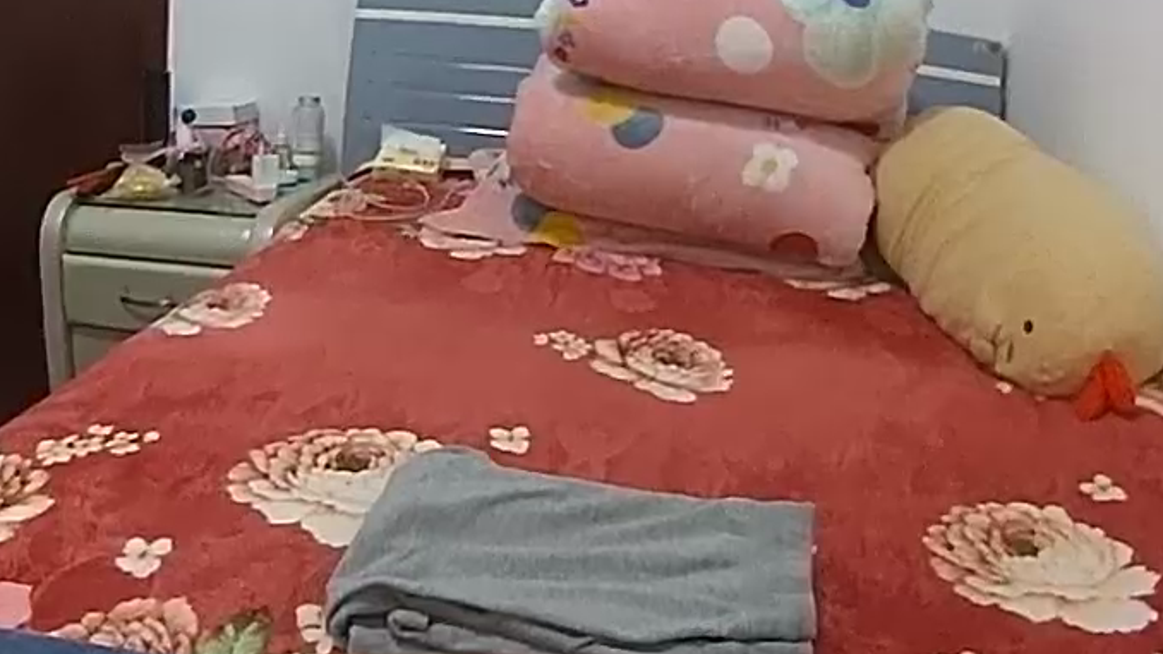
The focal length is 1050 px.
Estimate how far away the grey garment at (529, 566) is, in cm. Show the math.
True size ≈ 30.5 cm
Edge pixels: (347, 550), (812, 593)
Size in the image = √((812 − 347)² + (593 − 550)²) = 467 px
Distance from the camera = focal length × true size / size in the image = 1050 × 30.5 / 467 = 68.6 cm
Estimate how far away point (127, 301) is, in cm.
183.0
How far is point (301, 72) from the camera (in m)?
2.09
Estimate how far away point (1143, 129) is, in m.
1.19
